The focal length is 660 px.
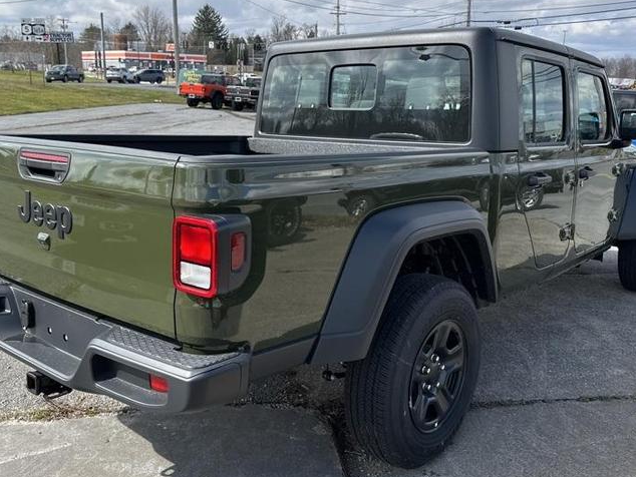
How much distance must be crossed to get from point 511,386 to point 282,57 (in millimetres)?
2543

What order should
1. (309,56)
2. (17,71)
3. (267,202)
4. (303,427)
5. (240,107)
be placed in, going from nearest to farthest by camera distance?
(267,202), (303,427), (309,56), (240,107), (17,71)

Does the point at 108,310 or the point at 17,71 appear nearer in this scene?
the point at 108,310

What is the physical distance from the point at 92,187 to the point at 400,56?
2014 millimetres

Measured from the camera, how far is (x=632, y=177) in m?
5.42

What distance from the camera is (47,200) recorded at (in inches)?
105

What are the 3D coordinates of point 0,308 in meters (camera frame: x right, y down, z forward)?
(-1.42, 0.31, 2.94)

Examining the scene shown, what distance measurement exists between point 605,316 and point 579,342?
71 cm

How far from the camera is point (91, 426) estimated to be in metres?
3.35

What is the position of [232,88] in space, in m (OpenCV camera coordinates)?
(-4.09, -7.15, 31.53)

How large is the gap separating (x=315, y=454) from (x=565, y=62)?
112 inches

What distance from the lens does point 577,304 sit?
5.54 m

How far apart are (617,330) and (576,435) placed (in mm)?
1780

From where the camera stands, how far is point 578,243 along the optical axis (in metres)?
4.56

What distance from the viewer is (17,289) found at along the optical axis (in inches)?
115

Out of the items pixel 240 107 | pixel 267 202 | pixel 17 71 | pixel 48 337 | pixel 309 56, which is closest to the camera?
pixel 267 202

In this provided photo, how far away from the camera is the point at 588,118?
4.60m

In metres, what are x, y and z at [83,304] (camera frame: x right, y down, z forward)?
(-0.93, 0.26, 2.61)

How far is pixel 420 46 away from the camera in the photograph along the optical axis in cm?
364

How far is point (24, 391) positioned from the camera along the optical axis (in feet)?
12.0

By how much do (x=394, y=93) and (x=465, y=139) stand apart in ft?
1.79

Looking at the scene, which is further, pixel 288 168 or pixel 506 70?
pixel 506 70

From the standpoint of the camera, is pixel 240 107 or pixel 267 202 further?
pixel 240 107
